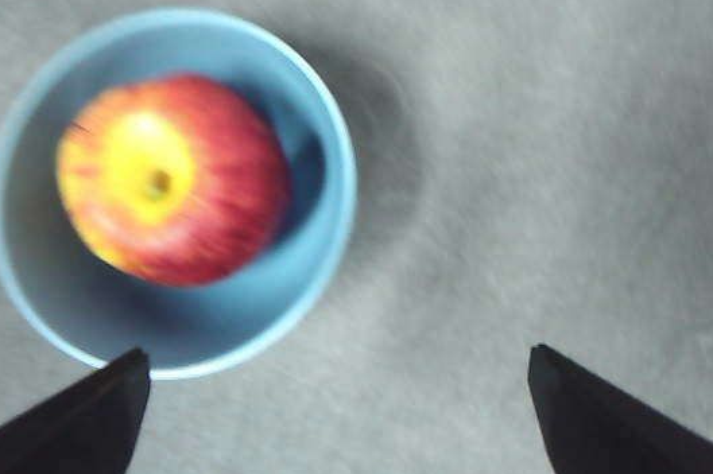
[INFO] the blue bowl located at <303, 155> gripper-relative location: Left by 1.5 cm / up by 1.0 cm / forward by 12.7 cm
